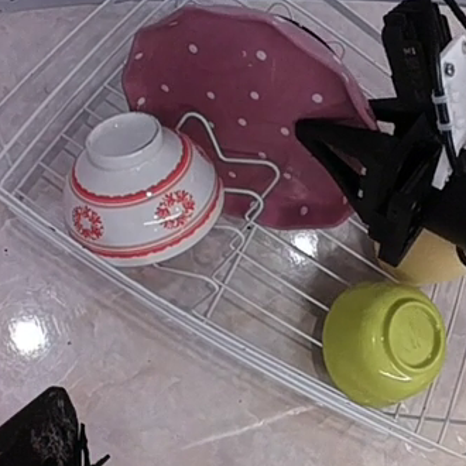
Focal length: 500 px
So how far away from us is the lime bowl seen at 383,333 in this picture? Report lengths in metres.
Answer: Close to 0.361 metres.
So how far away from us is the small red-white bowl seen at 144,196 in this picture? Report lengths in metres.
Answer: Close to 0.283 metres.
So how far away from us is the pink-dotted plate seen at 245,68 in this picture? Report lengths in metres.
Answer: Close to 0.319 metres.
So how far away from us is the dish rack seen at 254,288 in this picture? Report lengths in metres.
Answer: Close to 0.410 metres.
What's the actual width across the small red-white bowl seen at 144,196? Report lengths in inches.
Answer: The small red-white bowl seen at 144,196: about 3.7 inches.
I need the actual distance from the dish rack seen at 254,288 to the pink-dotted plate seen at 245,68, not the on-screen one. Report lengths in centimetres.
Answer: 18.9 centimetres or so.
